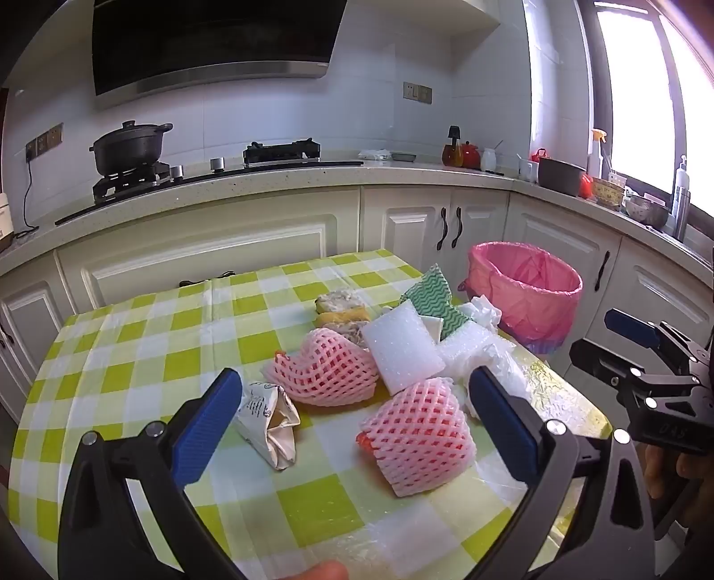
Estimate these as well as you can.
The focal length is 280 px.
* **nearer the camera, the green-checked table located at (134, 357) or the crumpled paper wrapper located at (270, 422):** The crumpled paper wrapper
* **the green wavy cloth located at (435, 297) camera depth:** 363 mm
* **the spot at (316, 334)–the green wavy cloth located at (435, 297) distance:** 181 mm
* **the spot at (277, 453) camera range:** 208 mm
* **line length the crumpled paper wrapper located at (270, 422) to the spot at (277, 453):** 31 mm
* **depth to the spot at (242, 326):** 390 mm
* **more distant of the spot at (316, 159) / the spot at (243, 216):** The spot at (316, 159)
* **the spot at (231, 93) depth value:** 770 mm
